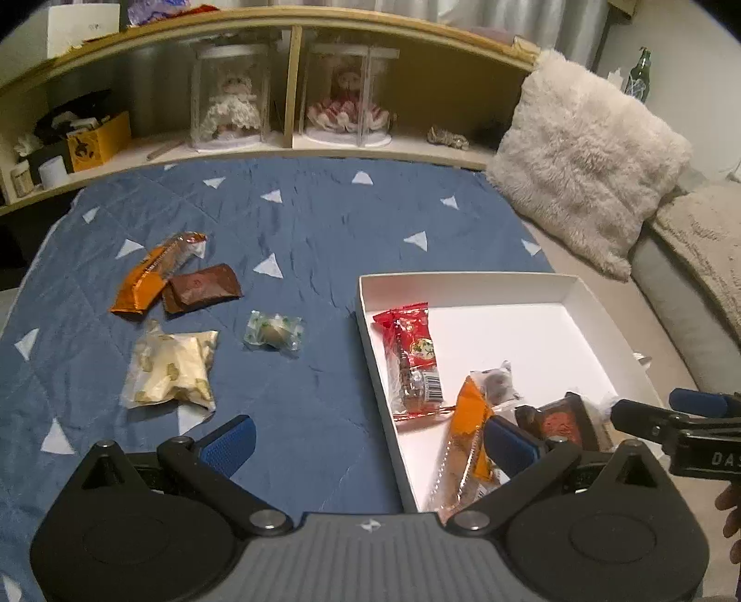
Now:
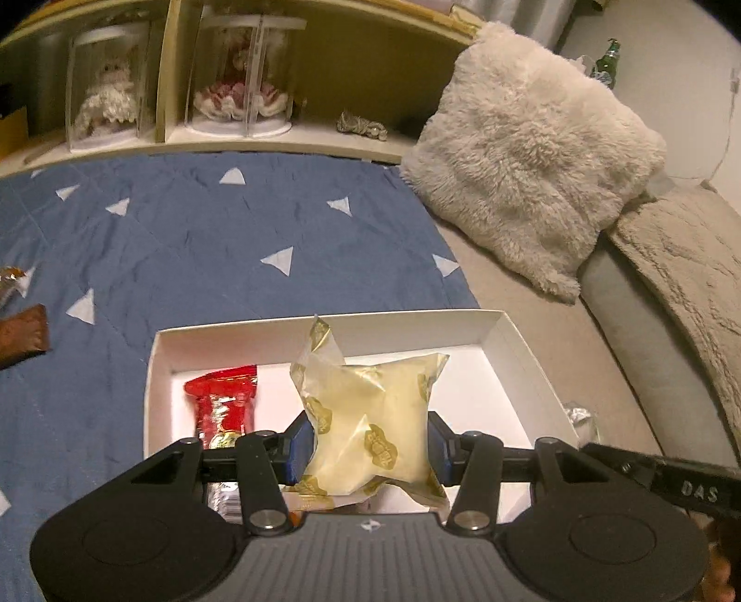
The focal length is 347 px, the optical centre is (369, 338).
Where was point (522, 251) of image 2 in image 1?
[585, 238]
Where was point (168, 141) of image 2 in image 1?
[294, 147]
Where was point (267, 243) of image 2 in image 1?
[404, 228]
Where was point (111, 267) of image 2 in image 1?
[285, 239]
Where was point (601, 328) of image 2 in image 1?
[650, 301]
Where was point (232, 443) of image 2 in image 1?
[423, 347]
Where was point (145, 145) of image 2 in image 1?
[273, 149]
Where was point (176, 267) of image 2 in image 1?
[341, 242]
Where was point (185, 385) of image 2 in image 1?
[374, 317]
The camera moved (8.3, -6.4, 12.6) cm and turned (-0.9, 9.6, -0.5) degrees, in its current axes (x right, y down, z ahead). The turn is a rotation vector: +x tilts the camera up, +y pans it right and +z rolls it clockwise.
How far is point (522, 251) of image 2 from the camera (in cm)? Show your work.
In image 1: (585, 238)
Lens distortion: too large to triangulate
Estimated depth: about 46.0 cm
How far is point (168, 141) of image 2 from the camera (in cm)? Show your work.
In image 1: (294, 147)
Lens distortion: too large to triangulate
Estimated depth: about 40.9 cm
